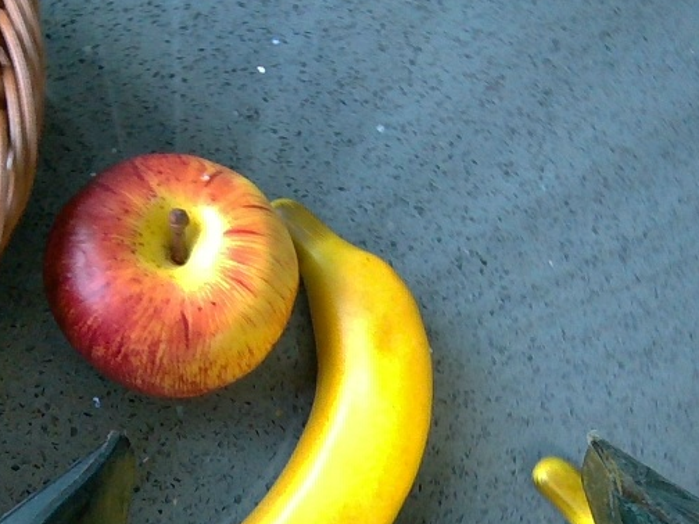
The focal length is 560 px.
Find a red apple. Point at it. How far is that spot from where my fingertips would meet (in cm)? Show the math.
Where the fingertips would meet: pixel (350, 453), depth ≈ 10.2 cm
Red apple: pixel (172, 275), depth ≈ 14.7 cm
Forward = object depth − fingertip depth = 14.7 − 10.2 = 4.5 cm
Right of the fingertips ≈ -4.3 cm
Down from the fingertips ≈ -3.8 cm
Total distance = √(forward² + right² + down²) = √(4.5² + (-4.3)² + (-3.8)²) = 7.3 cm
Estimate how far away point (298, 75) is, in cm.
23.2
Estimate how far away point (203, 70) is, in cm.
22.4
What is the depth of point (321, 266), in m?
0.193
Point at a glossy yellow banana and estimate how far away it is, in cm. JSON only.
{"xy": [373, 399], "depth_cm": 17.4}
